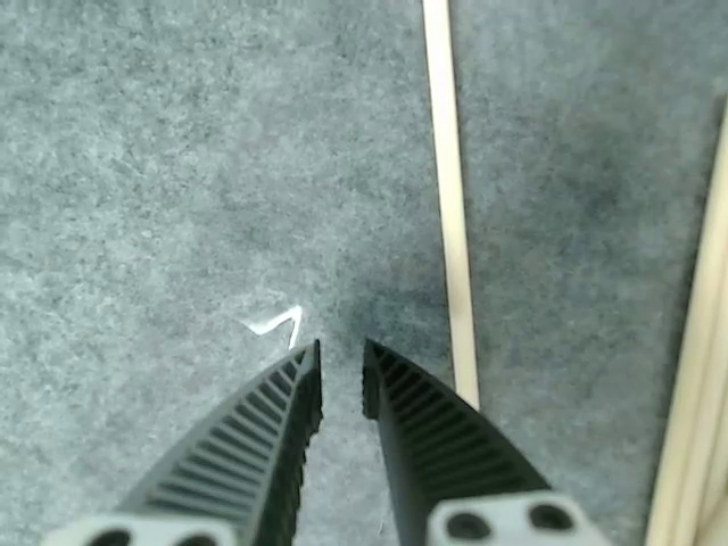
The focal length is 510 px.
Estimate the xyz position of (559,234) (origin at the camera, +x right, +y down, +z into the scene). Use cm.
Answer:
(5.0, -1.0, 13.1)

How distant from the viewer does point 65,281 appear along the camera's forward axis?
0.454 ft

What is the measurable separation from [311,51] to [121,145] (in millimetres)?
54

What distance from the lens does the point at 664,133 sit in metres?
0.125

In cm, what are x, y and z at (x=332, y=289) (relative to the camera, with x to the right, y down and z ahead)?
(-0.8, 0.4, 13.5)

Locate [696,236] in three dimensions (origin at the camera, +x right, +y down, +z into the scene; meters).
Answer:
(0.084, -0.010, 0.129)

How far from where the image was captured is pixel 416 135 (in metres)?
0.128

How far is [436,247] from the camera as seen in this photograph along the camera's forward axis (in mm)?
132

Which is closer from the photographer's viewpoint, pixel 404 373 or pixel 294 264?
pixel 404 373

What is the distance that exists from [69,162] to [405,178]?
8.6 centimetres

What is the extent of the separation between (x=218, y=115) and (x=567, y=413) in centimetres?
12.0

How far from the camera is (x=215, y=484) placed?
8.3cm

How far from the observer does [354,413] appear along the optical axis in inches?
5.56

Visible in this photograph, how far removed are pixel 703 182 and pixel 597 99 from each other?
0.034 meters

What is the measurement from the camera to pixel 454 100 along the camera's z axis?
126 millimetres

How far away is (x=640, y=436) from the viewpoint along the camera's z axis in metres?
0.139

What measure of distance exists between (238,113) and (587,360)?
110 millimetres

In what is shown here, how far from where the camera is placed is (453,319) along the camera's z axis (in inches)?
5.20

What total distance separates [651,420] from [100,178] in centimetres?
15.8
